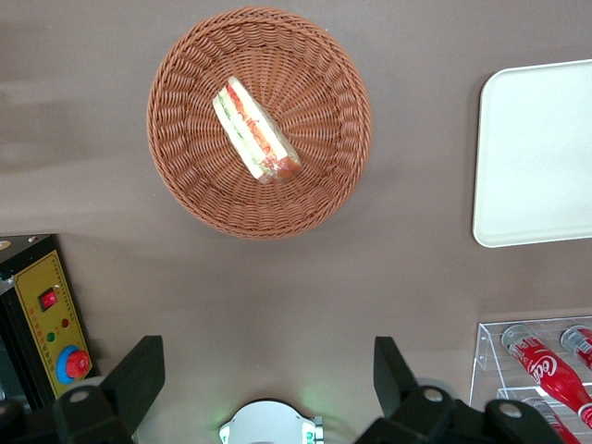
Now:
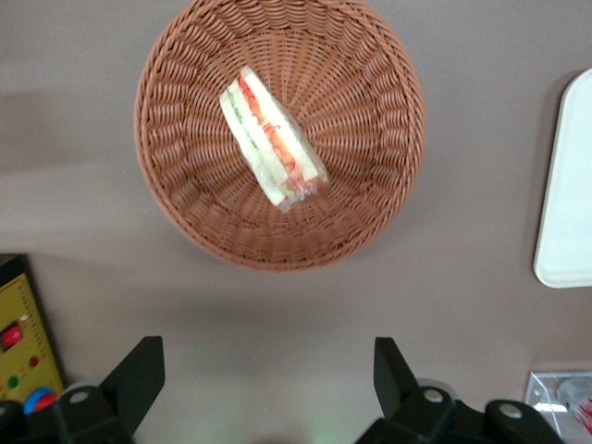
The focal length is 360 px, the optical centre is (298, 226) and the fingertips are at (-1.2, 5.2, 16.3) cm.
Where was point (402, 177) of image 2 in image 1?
[357, 158]
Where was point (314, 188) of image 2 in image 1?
[285, 165]
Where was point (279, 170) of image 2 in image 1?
[259, 153]
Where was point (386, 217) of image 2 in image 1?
[346, 191]
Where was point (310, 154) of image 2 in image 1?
[283, 141]
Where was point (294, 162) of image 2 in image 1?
[269, 146]
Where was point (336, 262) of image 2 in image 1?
[309, 228]
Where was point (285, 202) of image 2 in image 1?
[264, 176]
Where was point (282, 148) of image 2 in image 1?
[260, 136]
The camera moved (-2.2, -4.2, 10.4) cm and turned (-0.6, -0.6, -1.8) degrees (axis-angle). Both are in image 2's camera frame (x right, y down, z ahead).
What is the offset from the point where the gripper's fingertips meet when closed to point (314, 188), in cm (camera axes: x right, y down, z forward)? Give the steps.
Same point in image 1: (285, 165)
Lens distortion: small
With the camera's turn undone = (285, 165) rotated by (0.6, 0.6, 1.8) degrees = (291, 161)
Shift in y = 161 − 188 = -27 px
Pixels from centre = 161 − 226 = -65 px
Depth = (focal length × move down − pixels from centre × move ahead) ÷ shift = (360 × (-4.2) − (-65) × 10.4) ÷ (-27) = (-1512 − (-676)) ÷ (-27) = -836 ÷ (-27) = 31.0 cm
Right of the camera = (x − centre x) × depth ÷ focal length = (314 − 298) × 31.0 ÷ 360 = 1.4 cm
Down from the camera = (y − centre y) × depth ÷ focal length = (188 − 226) × 31.0 ÷ 360 = -3.3 cm
Offset = (right, down, depth) − fingertips = (1.4, -3.3, 31.0) − (-1.2, 5.2, 16.3) = (2.6, -8.5, 14.7) cm
Between the fingers? no
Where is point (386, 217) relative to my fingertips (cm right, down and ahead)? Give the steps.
Same point in image 1: (346, 191)
Lens distortion: small
With the camera's turn undone = (346, 191) rotated by (0.6, 0.6, 1.8) degrees = (351, 189)
Shift in x = 351 − 386 = -35 px
Pixels from centre = 351 − 298 = 53 px
Depth = (focal length × move right − pixels from centre × move ahead) ÷ shift = (360 × (-2.2) − 53 × 10.4) ÷ (-35) = (-792 − 551.2) ÷ (-35) = -1343.2 ÷ (-35) = 38.4 cm
Right of the camera = (x − centre x) × depth ÷ focal length = (386 − 298) × 38.4 ÷ 360 = 9.4 cm
Down from the camera = (y − centre y) × depth ÷ focal length = (217 − 226) × 38.4 ÷ 360 = -1.0 cm
Offset = (right, down, depth) − fingertips = (9.4, -1.0, 38.4) − (-1.2, 5.2, 16.3) = (10.6, -6.2, 22.1) cm
Between the fingers? no
